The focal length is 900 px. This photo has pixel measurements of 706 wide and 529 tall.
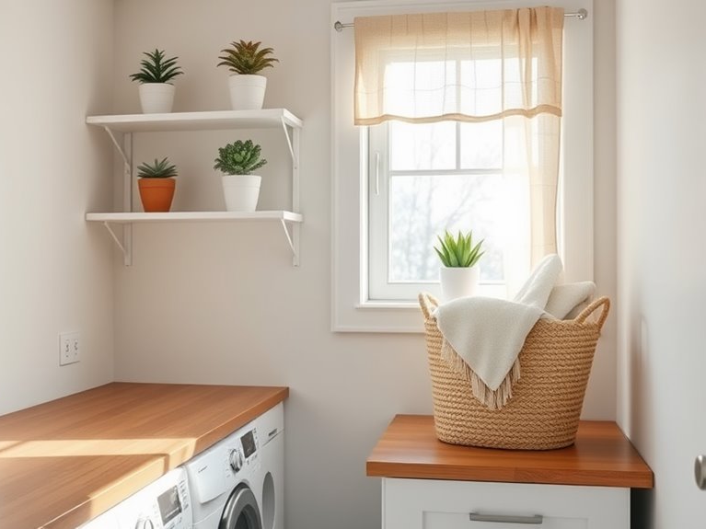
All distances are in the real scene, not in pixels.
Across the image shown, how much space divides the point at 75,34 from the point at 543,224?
1.50m

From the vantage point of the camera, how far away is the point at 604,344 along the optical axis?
105 inches

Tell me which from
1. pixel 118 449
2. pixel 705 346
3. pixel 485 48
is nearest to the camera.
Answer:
pixel 705 346

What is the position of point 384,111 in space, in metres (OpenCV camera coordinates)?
(0.09, -0.46, 2.72)

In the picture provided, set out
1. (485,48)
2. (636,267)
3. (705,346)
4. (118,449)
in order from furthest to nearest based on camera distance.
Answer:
(485,48) > (636,267) > (118,449) > (705,346)

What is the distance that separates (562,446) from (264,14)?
1.59m

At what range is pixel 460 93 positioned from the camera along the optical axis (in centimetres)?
270

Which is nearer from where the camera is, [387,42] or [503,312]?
[503,312]

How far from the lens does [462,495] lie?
7.02ft

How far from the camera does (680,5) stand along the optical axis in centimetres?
169

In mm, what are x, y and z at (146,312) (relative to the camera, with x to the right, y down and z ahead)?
(-672, 156, 2928)

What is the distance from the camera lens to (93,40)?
111 inches

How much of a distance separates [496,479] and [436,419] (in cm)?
32

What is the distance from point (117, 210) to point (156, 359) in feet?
1.65

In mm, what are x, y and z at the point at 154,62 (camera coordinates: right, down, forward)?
(-632, -644, 2856)

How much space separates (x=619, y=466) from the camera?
6.91 ft

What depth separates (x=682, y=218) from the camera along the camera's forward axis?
5.55ft

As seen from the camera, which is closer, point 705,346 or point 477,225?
point 705,346

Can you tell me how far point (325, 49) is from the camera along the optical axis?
2.82m

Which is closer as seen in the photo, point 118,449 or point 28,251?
point 118,449

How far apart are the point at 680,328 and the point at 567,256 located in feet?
3.07

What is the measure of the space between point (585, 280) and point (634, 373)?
0.40 meters

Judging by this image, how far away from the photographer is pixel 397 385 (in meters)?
2.77
